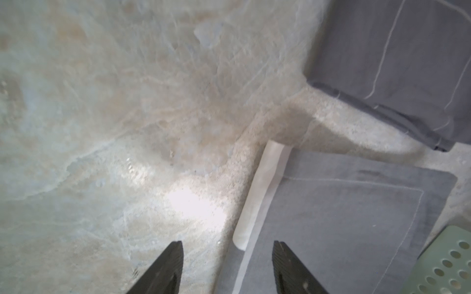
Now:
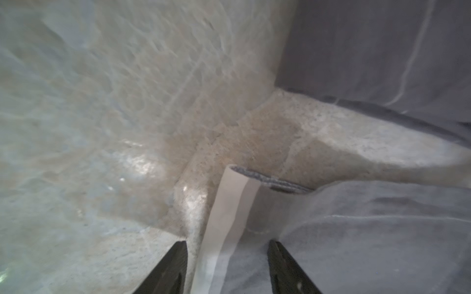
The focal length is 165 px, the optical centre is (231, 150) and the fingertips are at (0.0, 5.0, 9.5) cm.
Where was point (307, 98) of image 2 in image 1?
[321, 93]
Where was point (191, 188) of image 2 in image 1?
[245, 145]
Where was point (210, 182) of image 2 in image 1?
[257, 142]
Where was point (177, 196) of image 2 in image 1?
[235, 150]
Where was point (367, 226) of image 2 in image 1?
[354, 188]
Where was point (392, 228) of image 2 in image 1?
[369, 191]
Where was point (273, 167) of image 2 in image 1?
[297, 136]
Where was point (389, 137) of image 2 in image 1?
[367, 125]
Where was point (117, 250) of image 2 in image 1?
[185, 189]
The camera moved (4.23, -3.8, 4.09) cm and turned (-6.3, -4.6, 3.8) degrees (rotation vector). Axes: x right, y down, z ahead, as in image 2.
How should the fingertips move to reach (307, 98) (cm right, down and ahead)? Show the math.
Same point in image 1: (321, 93)
Lens distortion: small
Without the rotation = (321, 93) rotated by (6.3, 4.6, -3.8) degrees = (339, 61)
Parallax in y = 61 - 98 = -37 px
Pixels from centre = 61 - 150 = -89 px
Depth = (focal length · move down - pixels from centre · move ahead) / parallax = (165 · (-3.8) - (-89) · 4.09) / (-37) = (-627 - (-364.01)) / (-37) = -262.99 / (-37) = 7.1 cm
Right of the camera = (x - centre x) · depth / focal length = (307 - 231) · 7.1 / 165 = 3.3 cm
Down from the camera = (y - centre y) · depth / focal length = (98 - 150) · 7.1 / 165 = -2.2 cm
Offset = (right, down, depth) - fingertips = (3.3, -2.2, 7.1) - (0.0, 5.0, 9.5) = (3.3, -7.2, -2.4) cm
Between the fingers? no
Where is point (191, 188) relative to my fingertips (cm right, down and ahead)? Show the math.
Same point in image 1: (245, 145)
Lens distortion: small
Without the rotation = (245, 145) rotated by (6.3, 4.6, -3.8) degrees = (258, 125)
Parallax in x = 258 - 191 = 67 px
Pixels from centre = 258 - 231 = 27 px
Depth = (focal length · move right - pixels from centre · move ahead) / parallax = (165 · 4.23 - 27 · 4.09) / 67 = (697.95 - 110.43) / 67 = 587.52 / 67 = 8.8 cm
Right of the camera = (x - centre x) · depth / focal length = (191 - 231) · 8.8 / 165 = -2.1 cm
Down from the camera = (y - centre y) · depth / focal length = (188 - 150) · 8.8 / 165 = 2.0 cm
Offset = (right, down, depth) - fingertips = (-2.1, 2.0, 8.8) - (0.0, 5.0, 9.5) = (-2.1, -3.0, -0.7) cm
Between the fingers? no
